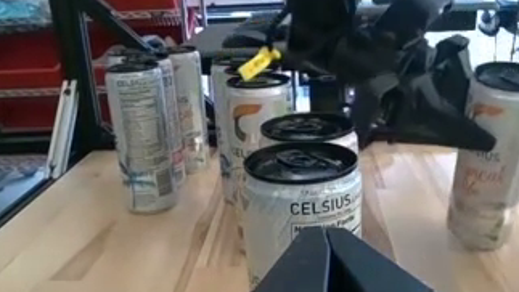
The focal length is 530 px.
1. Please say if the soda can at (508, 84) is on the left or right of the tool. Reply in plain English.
It's right for the soda can at (508, 84).
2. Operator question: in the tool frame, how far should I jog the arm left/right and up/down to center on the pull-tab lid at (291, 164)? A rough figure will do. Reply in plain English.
Move the gripper 1 centimeter left and 3 centimeters down.
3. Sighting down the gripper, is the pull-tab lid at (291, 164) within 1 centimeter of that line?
nope
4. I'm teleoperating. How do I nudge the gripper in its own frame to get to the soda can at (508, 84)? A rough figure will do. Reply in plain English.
The fingertips will meet the soda can at (508, 84) after a gripper-frame move of 16 centimeters right, 3 centimeters down and 29 centimeters forward.
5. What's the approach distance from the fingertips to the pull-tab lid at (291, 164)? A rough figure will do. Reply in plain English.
That'd be 12 centimeters.
